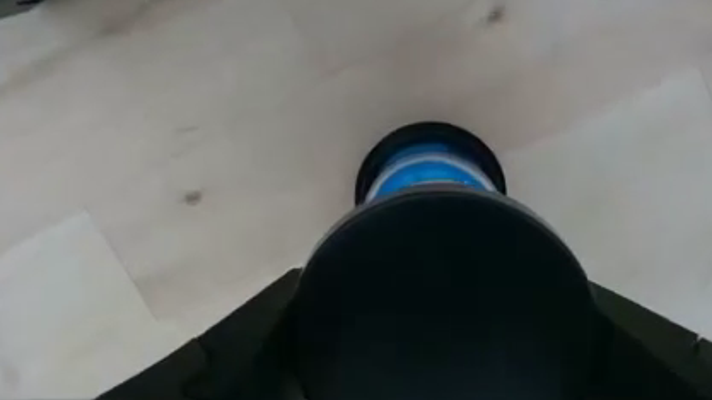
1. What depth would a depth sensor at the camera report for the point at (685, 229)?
Approximately 174 millimetres.
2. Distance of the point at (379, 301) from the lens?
Approximately 83 millimetres.
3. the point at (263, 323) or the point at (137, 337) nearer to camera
The point at (263, 323).
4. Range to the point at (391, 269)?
Approximately 82 millimetres.
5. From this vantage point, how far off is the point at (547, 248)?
Approximately 79 millimetres.
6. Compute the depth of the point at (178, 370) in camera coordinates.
Approximately 67 millimetres.
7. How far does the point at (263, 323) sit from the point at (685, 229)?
Approximately 152 millimetres.
